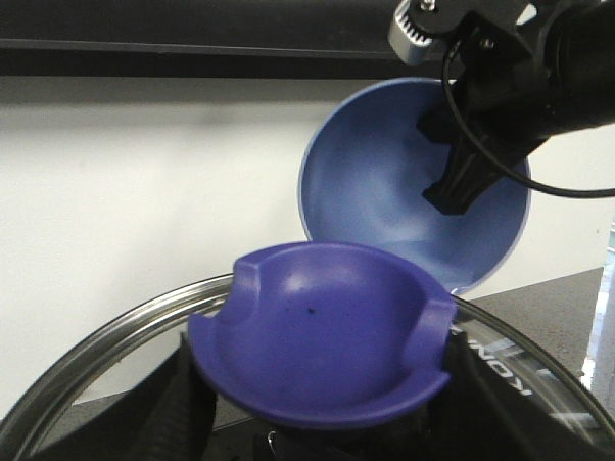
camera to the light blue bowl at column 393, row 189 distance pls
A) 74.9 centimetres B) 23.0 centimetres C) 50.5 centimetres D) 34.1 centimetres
D
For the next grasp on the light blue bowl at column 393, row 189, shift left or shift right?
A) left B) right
B
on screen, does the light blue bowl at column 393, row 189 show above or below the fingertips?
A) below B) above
B
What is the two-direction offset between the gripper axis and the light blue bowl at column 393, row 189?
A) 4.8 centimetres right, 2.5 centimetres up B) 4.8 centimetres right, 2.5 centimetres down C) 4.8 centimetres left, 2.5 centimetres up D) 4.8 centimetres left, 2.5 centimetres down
B
